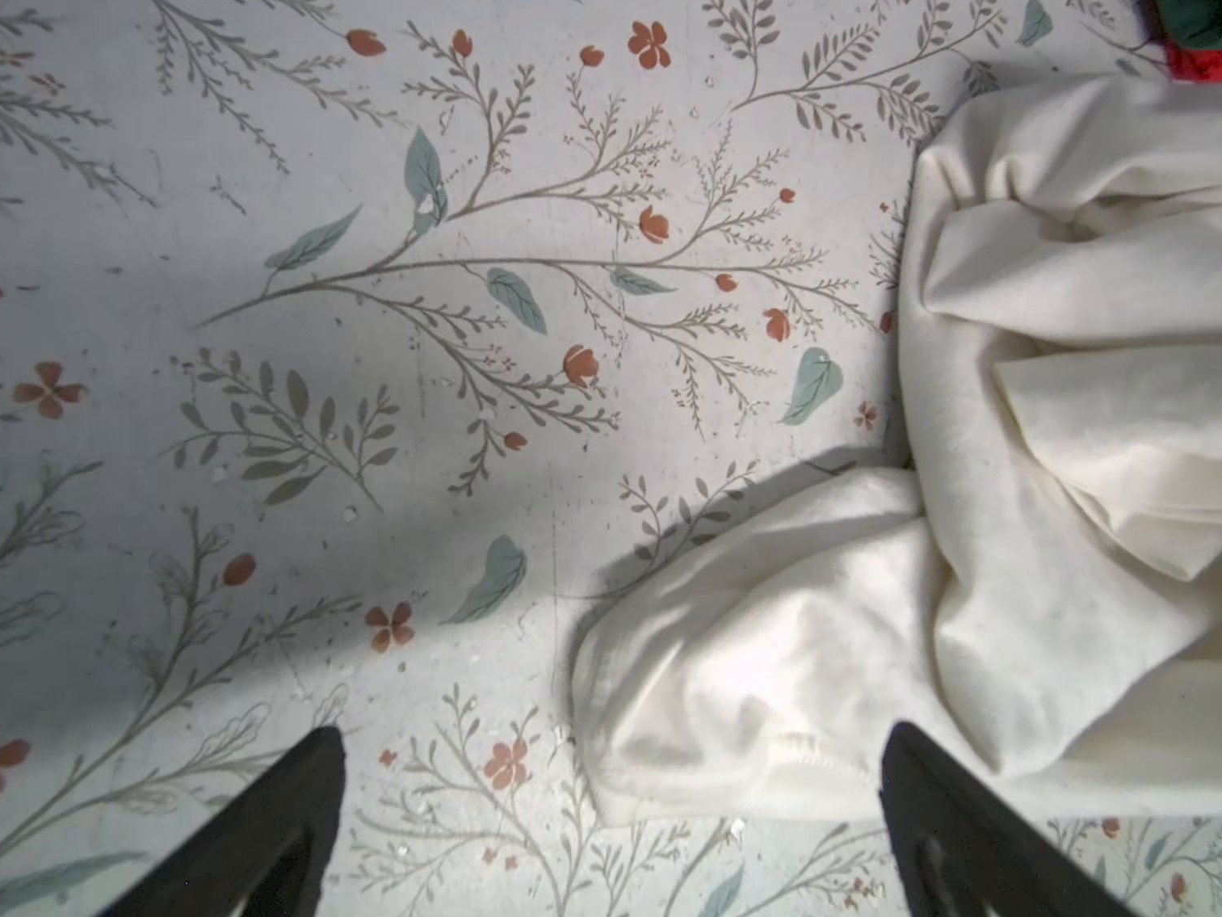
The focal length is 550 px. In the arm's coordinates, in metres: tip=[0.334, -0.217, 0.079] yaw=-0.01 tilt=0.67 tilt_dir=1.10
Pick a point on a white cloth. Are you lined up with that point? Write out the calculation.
White cloth: pixel (1145, 255)
Going straight down, the gripper lands at: (526, 664)
Error right in the picture ~ 0.177 m
Error up in the picture ~ 0.114 m
Picture right, in the arm's axes = (cos(yaw), sin(yaw)) = (cos(-0.01), sin(-0.01)) = (1.000, -0.010)
Picture up, in the arm's axes = (-sin(yaw), cos(yaw)) = (0.010, 1.000)
Move = error right * picture right + error up * picture up = 0.177 * (1.000, -0.010) + 0.114 * (0.010, 1.000) = (0.178, 0.112) m
New position = tip + move = (0.334, -0.217) + (0.178, 0.112) = (0.512, -0.105) m
Distance to move = sqrt(0.178**2 + 0.112**2) = 0.210 m
Lined up (within 0.02 m)? 0.210 >= 0.02, so no
